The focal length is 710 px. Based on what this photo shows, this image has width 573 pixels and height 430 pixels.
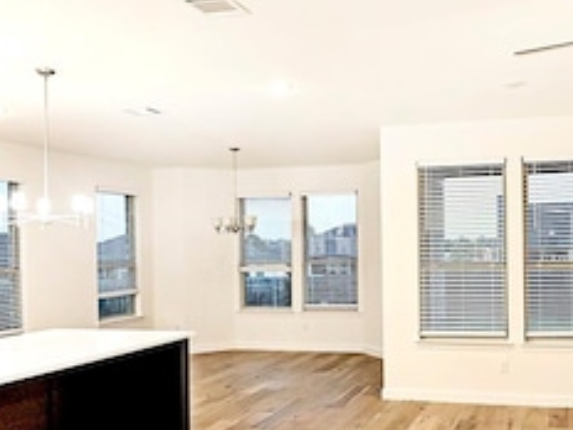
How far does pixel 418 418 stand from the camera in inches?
227

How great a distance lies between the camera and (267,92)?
5332 millimetres

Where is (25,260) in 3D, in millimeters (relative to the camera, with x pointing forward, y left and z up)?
(8088, 2689, -514)

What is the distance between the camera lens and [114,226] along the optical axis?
9808 mm

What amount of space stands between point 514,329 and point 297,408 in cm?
209

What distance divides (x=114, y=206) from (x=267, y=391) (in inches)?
152

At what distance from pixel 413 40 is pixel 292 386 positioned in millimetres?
4459

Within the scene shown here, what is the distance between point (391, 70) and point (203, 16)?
1.42 m

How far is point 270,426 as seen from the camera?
5.78m

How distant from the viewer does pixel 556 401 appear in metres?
5.91

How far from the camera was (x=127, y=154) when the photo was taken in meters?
8.92

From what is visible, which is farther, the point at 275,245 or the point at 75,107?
the point at 275,245

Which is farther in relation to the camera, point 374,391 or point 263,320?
point 263,320

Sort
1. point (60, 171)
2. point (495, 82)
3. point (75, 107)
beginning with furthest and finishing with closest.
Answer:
point (60, 171) > point (75, 107) > point (495, 82)

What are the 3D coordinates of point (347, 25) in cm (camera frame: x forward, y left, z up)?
(372, -34, 97)

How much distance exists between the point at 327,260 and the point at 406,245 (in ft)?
10.9

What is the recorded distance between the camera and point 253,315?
33.0ft

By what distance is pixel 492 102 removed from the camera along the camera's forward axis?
18.0 feet

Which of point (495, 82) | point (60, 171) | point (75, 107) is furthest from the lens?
point (60, 171)

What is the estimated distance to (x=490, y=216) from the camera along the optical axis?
629cm

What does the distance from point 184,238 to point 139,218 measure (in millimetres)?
635

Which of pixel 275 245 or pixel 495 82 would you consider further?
pixel 275 245

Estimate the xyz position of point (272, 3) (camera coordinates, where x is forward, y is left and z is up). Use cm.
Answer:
(343, 4, 99)
